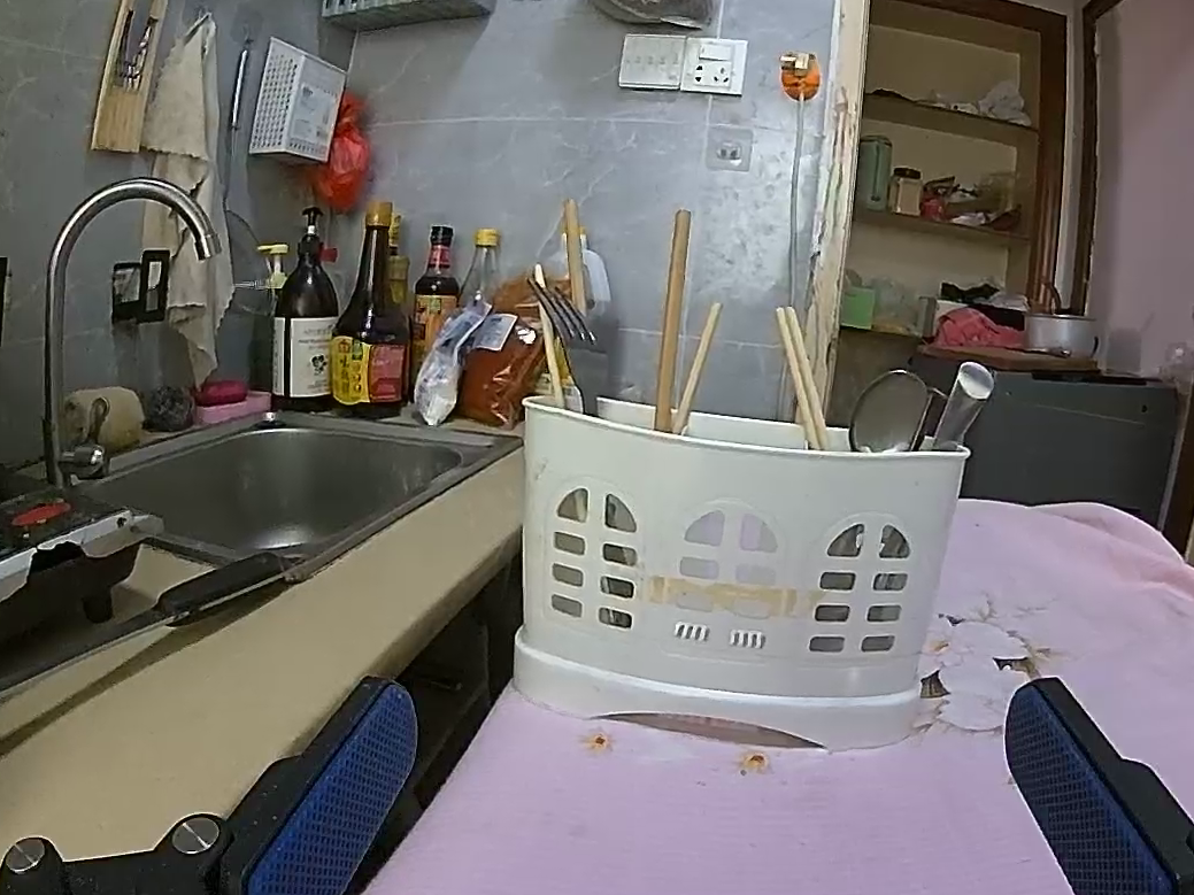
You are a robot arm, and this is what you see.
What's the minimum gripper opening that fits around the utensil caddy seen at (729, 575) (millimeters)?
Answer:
174mm
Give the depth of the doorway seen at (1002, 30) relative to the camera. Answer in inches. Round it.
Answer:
73in
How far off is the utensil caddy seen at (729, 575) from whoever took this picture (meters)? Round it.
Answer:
0.27m
